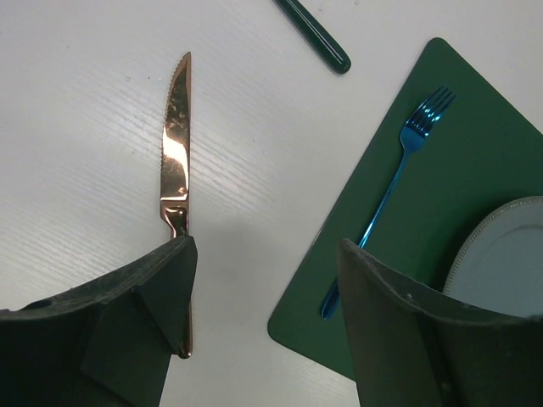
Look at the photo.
Find the distance between the spot at pixel (220, 393) and the camera. In m, please.
0.252m
Find the distance between the spot at pixel (233, 359) and the camera. In m, please.
0.254m
Find the distance between the spot at pixel (215, 28) and the camera. In m, please.
0.239m
Find the distance between the spot at pixel (33, 45) and the camera. In m, please.
0.210m
